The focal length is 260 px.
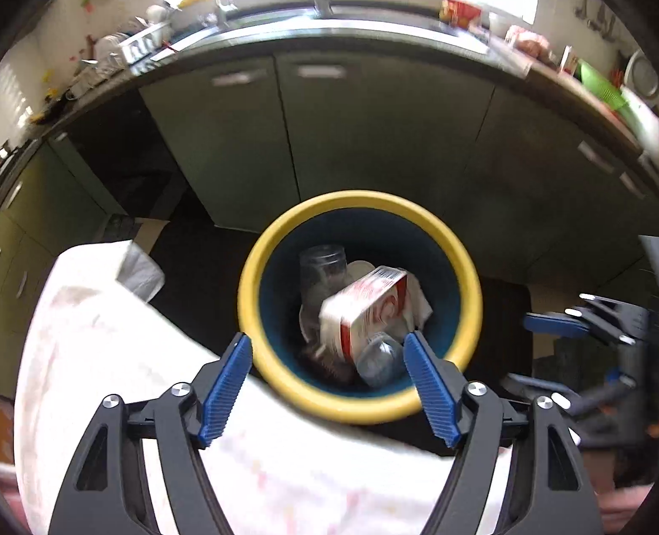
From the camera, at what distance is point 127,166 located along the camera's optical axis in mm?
701

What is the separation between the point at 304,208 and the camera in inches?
10.78

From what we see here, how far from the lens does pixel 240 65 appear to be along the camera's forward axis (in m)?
0.372

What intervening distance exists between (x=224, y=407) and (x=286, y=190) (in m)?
0.696

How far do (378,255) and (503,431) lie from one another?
289 mm

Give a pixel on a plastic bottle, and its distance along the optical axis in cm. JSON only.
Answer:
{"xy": [378, 357], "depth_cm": 26.7}

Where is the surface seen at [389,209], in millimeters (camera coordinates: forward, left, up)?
(281, -68, 65)

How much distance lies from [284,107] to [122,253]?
1.357 feet

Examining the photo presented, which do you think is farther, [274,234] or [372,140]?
[372,140]

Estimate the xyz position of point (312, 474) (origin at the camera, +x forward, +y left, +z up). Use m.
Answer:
(0.126, 0.010, -0.132)

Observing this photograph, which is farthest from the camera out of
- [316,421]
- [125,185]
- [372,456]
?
[125,185]

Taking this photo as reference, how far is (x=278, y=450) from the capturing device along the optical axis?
0.134 m

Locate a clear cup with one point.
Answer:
(323, 269)

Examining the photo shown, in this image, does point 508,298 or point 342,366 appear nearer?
point 342,366

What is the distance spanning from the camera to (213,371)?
8.6cm

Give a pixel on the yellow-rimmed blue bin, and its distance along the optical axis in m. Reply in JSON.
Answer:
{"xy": [357, 410], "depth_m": 0.185}

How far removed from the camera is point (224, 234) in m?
1.028

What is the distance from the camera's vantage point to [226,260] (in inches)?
38.37

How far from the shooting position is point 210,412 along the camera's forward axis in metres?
0.068

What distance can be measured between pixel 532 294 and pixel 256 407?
1.163 m

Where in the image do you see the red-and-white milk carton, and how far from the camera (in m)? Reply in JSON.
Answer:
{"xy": [365, 311], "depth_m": 0.248}
